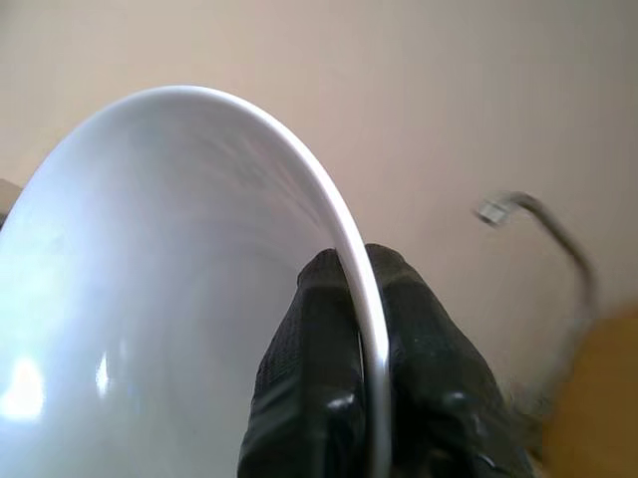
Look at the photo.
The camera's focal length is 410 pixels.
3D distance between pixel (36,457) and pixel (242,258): 9.4 cm
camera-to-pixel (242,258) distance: 12.7 cm
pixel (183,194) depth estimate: 12.8 cm
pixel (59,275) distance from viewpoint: 14.1 cm
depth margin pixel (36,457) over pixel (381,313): 6.6 cm
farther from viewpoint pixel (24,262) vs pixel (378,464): Pixel (24,262)
